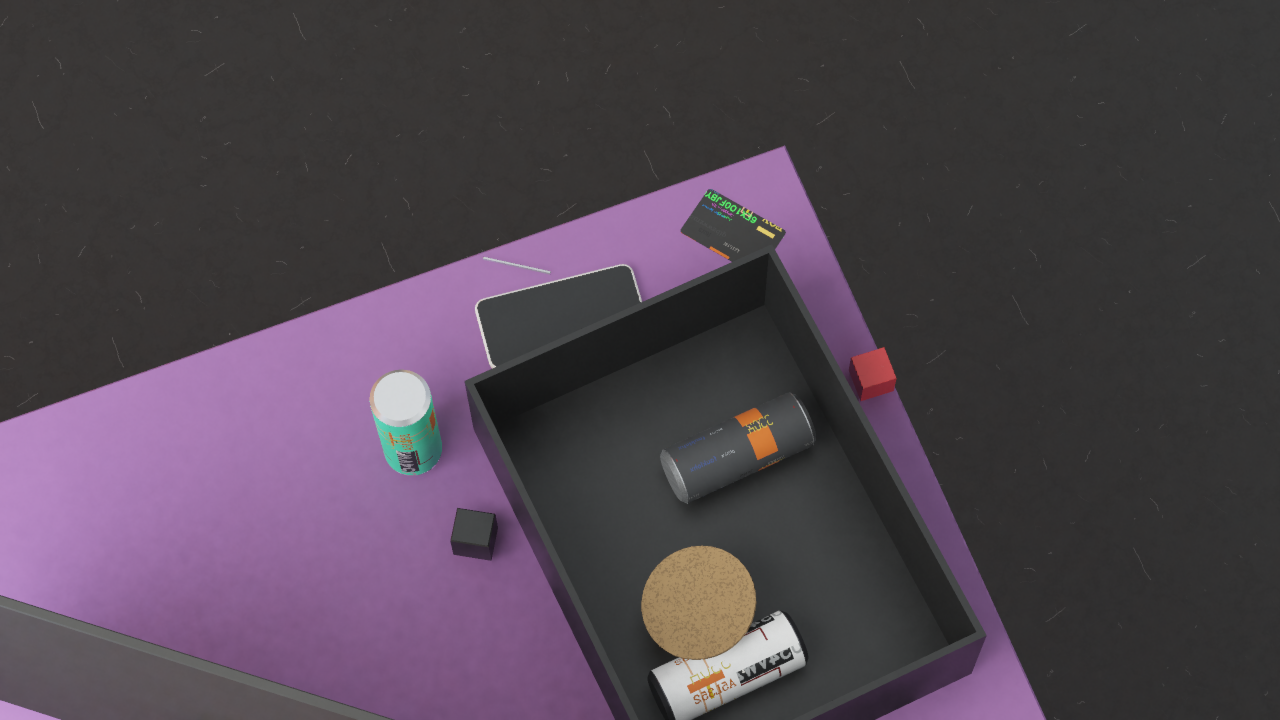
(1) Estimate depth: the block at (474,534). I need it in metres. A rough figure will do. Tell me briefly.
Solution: 2.3 meters from the camera.
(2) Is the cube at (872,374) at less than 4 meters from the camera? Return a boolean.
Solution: true
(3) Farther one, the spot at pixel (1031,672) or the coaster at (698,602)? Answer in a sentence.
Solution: That would be the spot at pixel (1031,672).
